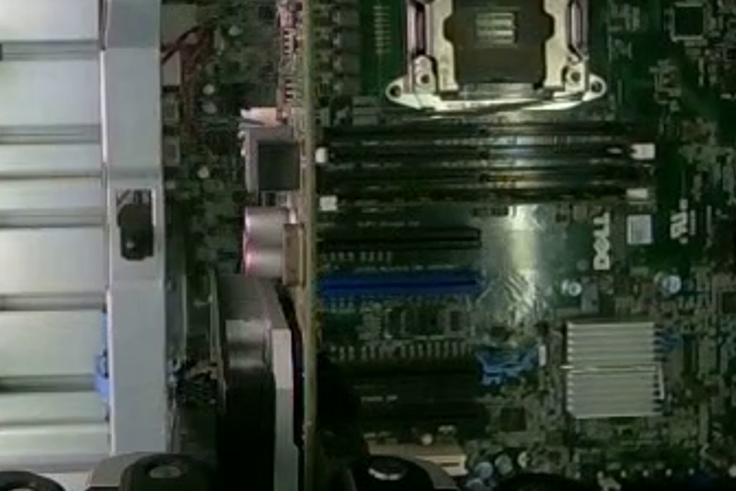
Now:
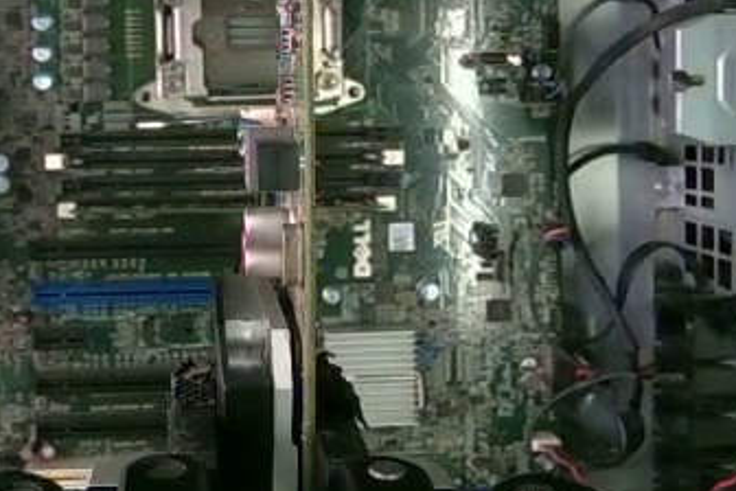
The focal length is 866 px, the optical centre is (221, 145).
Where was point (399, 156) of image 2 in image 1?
[650, 150]
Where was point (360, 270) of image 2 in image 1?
[599, 263]
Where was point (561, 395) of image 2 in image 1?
out of view
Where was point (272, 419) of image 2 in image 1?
moved
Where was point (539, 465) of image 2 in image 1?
out of view
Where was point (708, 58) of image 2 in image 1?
out of view
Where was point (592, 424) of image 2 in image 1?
out of view
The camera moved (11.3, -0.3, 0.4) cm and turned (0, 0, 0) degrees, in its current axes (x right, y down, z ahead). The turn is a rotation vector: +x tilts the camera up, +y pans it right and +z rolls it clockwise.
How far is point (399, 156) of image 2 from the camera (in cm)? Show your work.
Match in image 1: (650, 150)
Lens distortion: small
Corrected for the turn = (650, 150) rotated by (0, 0, 0) degrees = (650, 150)
Shift in x = 650 - 399 = 251 px
Pixels from centre = 650 - 221 = 429 px
Depth = (focal length * move right - pixels from centre * move ahead) / shift = (866 * 11.3 - 429 * 0.4) / 251 = (9785.8 - 171.6) / 251 = 9614.2 / 251 = 38.3 cm
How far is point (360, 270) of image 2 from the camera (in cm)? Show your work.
Match in image 1: (599, 263)
Lens distortion: small
Corrected for the turn = (599, 263) rotated by (0, 0, 0) degrees = (599, 263)
Shift in x = 599 - 360 = 239 px
Pixels from centre = 599 - 221 = 378 px
Depth = (focal length * move right - pixels from centre * move ahead) / shift = (866 * 11.3 - 378 * 0.4) / 239 = (9785.8 - 151.2) / 239 = 9634.6 / 239 = 40.3 cm
